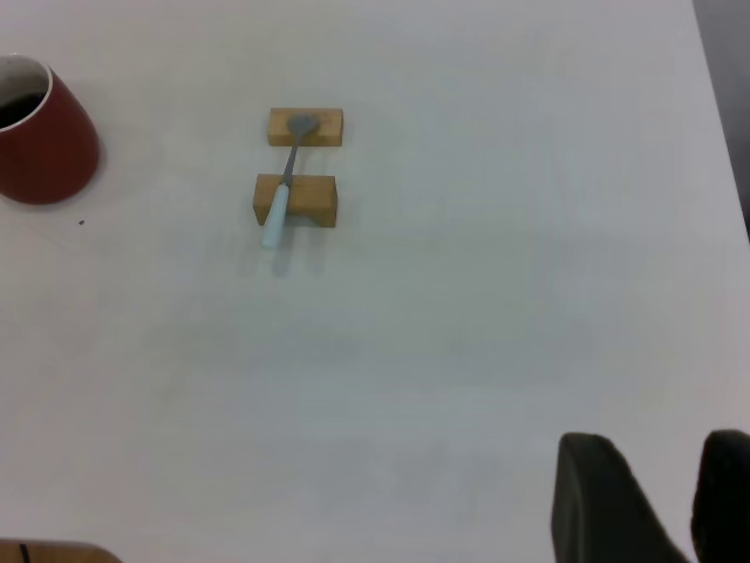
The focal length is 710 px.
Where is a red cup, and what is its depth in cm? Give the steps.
Position in the image: (42, 148)
Edges: (50, 68), (50, 203)
Span in pixels = 203 − 68 = 135 px
Real span ≈ 10.6 cm
Distance from the camera = focal length × real span / span in pixels = 710 × 10.6 / 135 = 55.7 cm
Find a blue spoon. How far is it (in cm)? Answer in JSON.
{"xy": [284, 194], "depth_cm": 52.7}
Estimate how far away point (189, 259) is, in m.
0.550
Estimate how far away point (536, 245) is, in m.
0.545
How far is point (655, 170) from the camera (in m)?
0.575
